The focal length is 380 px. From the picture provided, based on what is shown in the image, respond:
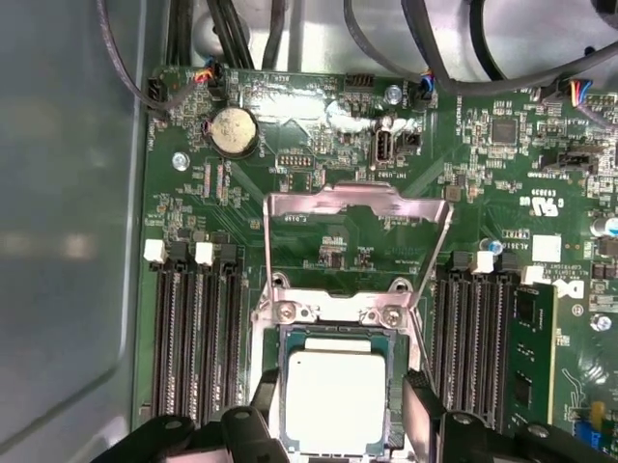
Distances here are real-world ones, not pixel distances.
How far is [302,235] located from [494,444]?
10.6 centimetres

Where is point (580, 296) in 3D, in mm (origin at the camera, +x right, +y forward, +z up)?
(126, 174, -27)

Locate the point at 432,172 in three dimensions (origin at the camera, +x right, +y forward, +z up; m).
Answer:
(0.057, 0.174, 0.030)

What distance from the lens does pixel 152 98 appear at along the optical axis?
165mm

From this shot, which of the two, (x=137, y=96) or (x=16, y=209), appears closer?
(x=16, y=209)

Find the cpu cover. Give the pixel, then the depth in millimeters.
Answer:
[352, 203], 172 millimeters

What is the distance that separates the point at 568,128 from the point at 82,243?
210mm

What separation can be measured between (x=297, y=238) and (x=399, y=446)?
10.4 cm

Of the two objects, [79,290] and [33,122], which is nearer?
[33,122]

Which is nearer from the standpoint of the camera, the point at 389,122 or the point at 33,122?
the point at 33,122

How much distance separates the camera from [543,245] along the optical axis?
0.174m

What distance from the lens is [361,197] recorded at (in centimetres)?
17.4

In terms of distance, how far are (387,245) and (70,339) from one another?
0.420 feet

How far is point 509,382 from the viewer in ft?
0.541

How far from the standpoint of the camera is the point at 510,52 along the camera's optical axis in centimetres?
18.8

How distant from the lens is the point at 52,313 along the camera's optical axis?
11.7 centimetres

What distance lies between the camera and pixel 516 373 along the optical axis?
0.160 meters

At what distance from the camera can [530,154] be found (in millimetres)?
174
